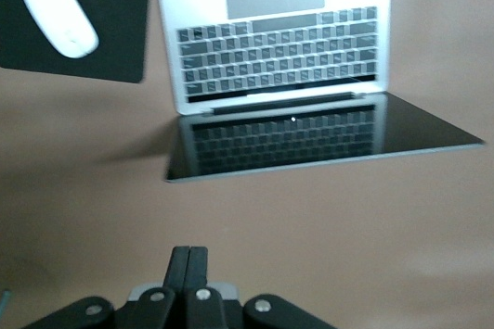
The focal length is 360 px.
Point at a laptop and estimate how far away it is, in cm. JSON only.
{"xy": [279, 23], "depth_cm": 48.5}
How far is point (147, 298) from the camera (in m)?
0.116
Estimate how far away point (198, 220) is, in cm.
57.8
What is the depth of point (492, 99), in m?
0.530
